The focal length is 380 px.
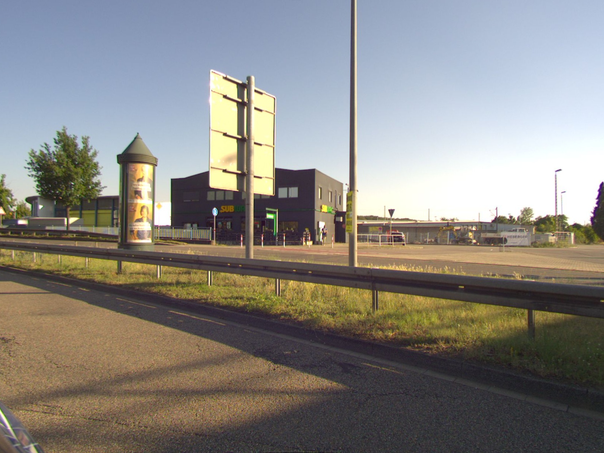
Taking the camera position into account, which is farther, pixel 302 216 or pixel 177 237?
pixel 302 216

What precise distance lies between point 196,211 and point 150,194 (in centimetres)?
2618

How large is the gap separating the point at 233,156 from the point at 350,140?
3.47 metres

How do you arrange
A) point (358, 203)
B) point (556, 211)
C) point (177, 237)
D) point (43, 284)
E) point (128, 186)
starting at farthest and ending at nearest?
point (556, 211), point (177, 237), point (128, 186), point (43, 284), point (358, 203)

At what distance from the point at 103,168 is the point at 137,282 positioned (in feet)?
107

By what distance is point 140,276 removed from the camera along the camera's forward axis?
980 cm

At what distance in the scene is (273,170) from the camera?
1169cm

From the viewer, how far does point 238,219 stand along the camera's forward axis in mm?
40591

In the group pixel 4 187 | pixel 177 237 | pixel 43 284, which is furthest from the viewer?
pixel 4 187

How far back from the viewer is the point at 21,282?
10.3m

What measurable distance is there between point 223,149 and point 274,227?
24.9 metres

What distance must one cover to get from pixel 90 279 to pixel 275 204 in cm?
2943

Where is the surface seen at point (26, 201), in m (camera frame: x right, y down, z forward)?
(-42.50, -3.73, 57.77)

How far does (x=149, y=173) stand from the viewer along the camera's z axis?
16.9 m

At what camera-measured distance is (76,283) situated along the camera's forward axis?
964 cm

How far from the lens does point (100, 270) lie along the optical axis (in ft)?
37.7

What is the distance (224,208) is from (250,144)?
3113 cm

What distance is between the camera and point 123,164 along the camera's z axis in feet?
53.7

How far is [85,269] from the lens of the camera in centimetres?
1153

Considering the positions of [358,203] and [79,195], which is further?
[79,195]

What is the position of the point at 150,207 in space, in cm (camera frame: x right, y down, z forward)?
(-686, -82, 1690)

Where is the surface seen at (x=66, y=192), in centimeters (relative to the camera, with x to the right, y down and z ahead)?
(-2155, -301, 3421)

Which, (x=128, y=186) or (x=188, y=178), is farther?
(x=188, y=178)
